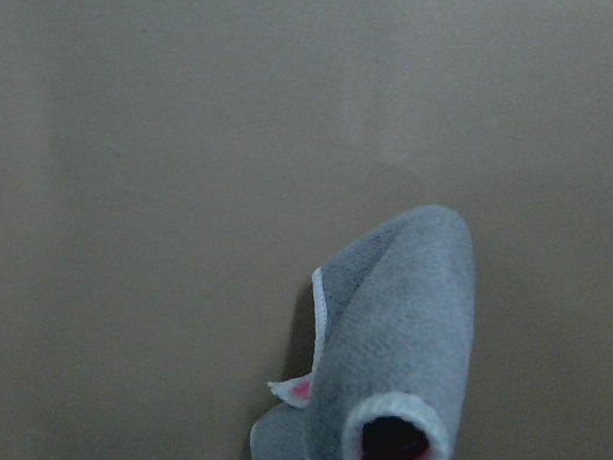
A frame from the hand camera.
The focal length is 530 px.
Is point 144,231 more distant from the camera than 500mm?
No
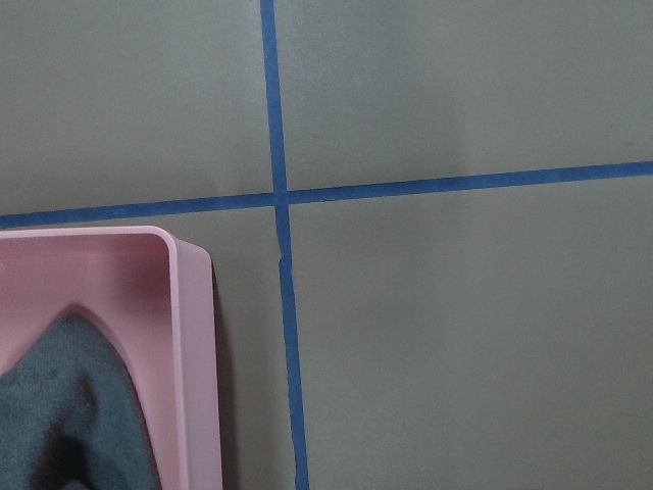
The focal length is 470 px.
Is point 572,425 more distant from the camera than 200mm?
Yes
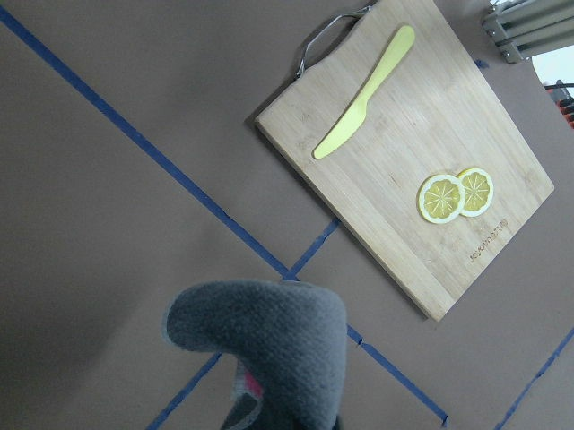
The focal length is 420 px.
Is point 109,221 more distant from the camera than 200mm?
Yes
